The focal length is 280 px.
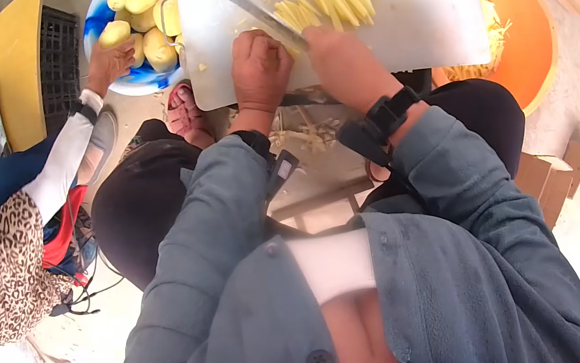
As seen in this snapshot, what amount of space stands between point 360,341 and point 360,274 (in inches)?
1.91

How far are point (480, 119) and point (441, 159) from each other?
4.23 inches

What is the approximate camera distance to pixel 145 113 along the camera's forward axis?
68.2 centimetres

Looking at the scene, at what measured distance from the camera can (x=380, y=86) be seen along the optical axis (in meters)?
0.28

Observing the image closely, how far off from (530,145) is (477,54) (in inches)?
27.27

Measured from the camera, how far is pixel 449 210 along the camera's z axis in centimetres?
27.6

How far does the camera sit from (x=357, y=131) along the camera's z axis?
317 millimetres

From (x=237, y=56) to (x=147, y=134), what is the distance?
0.743 ft

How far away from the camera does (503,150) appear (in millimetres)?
290

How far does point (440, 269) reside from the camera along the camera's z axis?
175 mm

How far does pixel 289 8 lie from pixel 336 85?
0.596 feet

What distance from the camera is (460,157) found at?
25.6 cm

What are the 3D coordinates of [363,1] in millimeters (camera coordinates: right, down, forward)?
(108, -282, 361)

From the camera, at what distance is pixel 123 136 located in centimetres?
68.6

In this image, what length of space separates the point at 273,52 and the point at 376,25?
0.18 m

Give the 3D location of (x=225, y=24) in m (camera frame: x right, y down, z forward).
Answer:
(-0.108, -0.246, 0.384)

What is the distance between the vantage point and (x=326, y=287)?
0.18 metres

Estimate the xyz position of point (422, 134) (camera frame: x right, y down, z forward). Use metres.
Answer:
(0.139, -0.049, 0.267)
